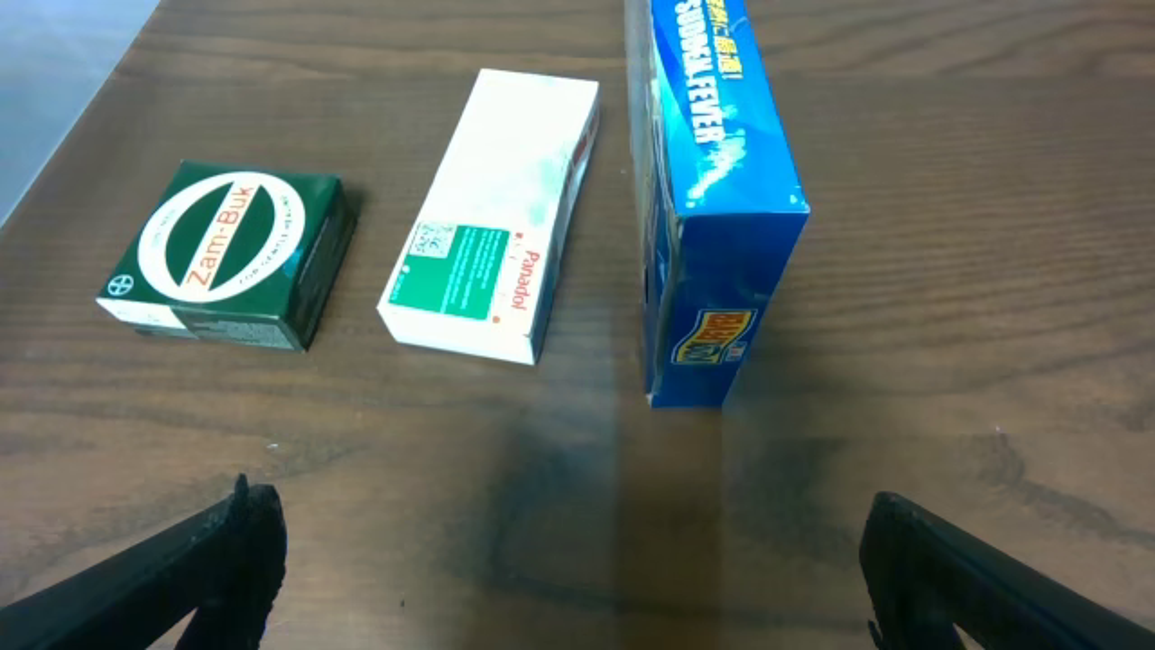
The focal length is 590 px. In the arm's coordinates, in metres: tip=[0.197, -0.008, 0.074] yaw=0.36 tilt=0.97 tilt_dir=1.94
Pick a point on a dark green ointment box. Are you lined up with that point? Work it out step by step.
Dark green ointment box: at (222, 277)
Spot straight below the gripper: (574, 596)
Error right in the image ≈ -0.117 m
Error up in the image ≈ 0.092 m
Image right, in the arm's axes = (cos(yaw), sin(yaw)) = (cos(0.36), sin(0.36)) = (0.936, 0.352)
Image up, in the arm's axes = (-sin(yaw), cos(yaw)) = (-0.352, 0.936)
Move = error right × image right + error up × image up = -0.117 × (0.936, 0.352) + 0.092 × (-0.352, 0.936) = (-0.142, 0.045) m
Target = tip + move = (0.197, -0.008) + (-0.142, 0.045) = (0.055, 0.037) m
Distance to move = √((-0.142)² + 0.045²) = 0.149 m
Lined up (within 0.02 m)? 0.149 ≥ 0.02, so no
